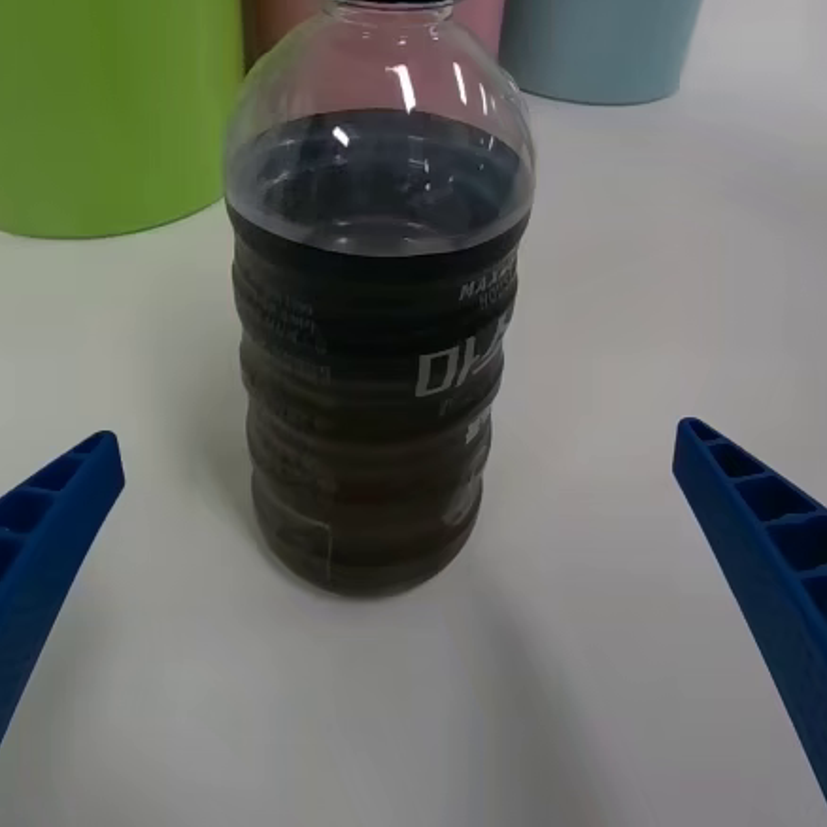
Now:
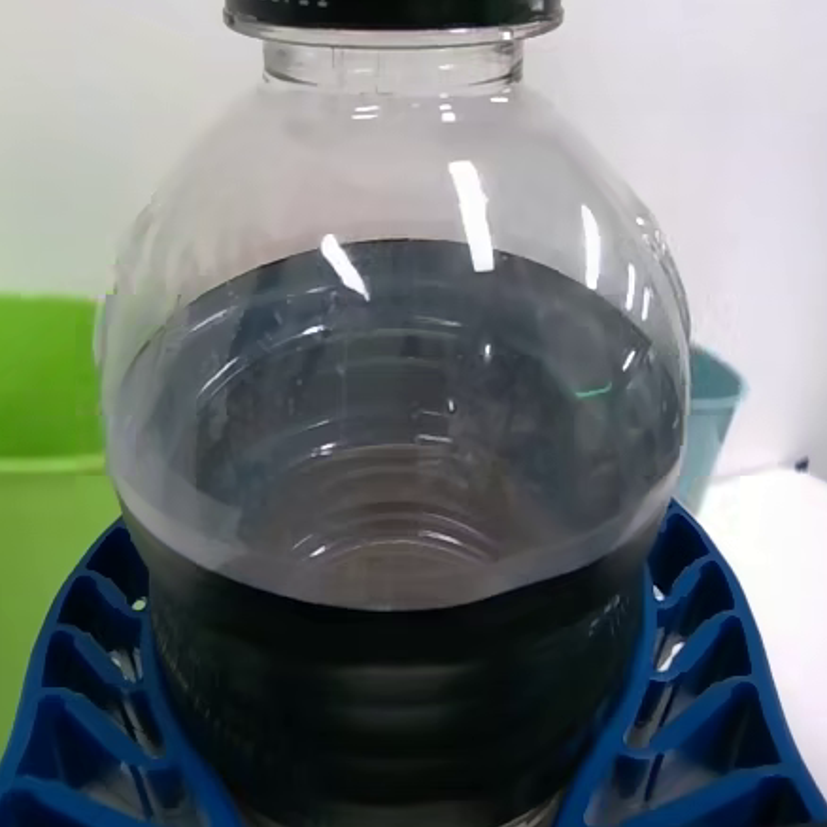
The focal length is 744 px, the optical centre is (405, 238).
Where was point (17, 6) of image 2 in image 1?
out of view
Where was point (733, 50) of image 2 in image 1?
out of view
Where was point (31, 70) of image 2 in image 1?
out of view
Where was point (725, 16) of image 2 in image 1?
out of view
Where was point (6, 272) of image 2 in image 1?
out of view
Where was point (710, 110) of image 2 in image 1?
out of view
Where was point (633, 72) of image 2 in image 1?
out of view
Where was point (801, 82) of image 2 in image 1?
out of view
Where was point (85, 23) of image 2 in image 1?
out of view
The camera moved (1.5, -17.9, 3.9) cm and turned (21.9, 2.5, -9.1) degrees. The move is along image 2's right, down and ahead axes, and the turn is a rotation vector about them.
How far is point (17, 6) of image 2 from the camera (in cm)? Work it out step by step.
Match in image 1: out of view, so can't triangulate
Estimated depth ≈ 34.6 cm
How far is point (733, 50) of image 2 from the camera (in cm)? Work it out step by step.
Match in image 1: out of view, so can't triangulate
Estimated depth ≈ 59.1 cm
